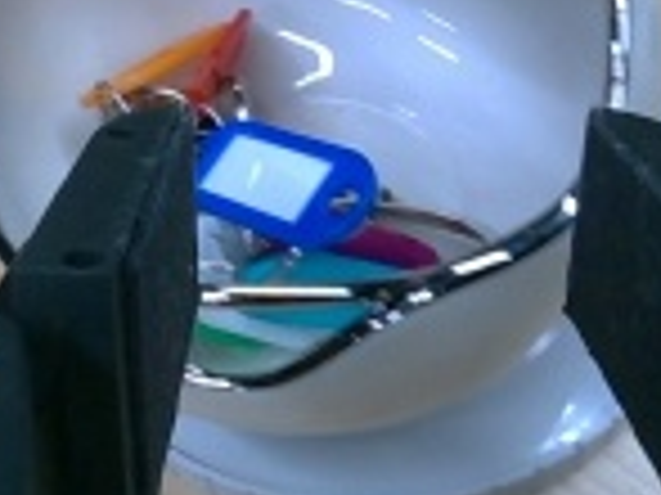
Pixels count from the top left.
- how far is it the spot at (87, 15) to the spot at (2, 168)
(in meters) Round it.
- Around 0.04 meters, point to point.
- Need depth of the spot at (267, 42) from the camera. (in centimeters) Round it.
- The camera is 23 centimeters from the spot at (267, 42).
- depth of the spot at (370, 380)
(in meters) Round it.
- Close to 0.15 meters.
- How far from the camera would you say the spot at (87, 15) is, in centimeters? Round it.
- Roughly 21 centimeters.
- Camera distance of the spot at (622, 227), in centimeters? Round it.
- The depth is 10 centimeters.
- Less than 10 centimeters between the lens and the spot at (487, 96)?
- no
